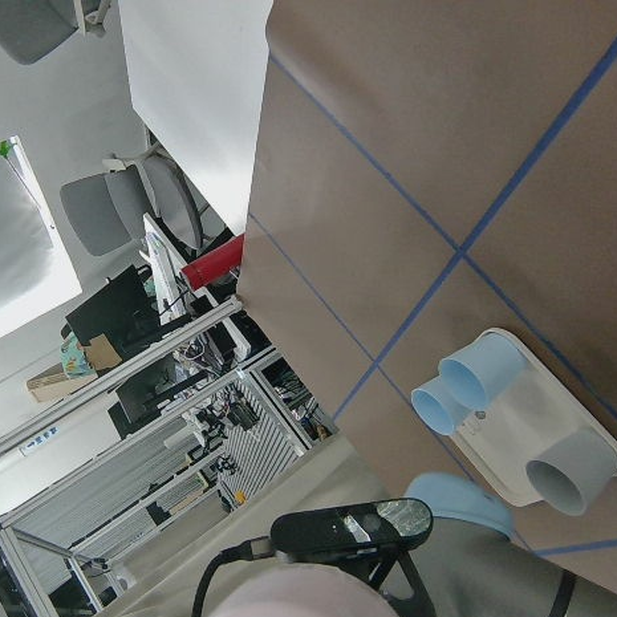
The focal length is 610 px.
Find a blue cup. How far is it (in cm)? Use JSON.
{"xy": [484, 368], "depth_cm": 72.8}
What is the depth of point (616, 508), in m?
0.760
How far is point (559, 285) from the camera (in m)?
0.652
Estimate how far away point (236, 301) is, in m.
1.587
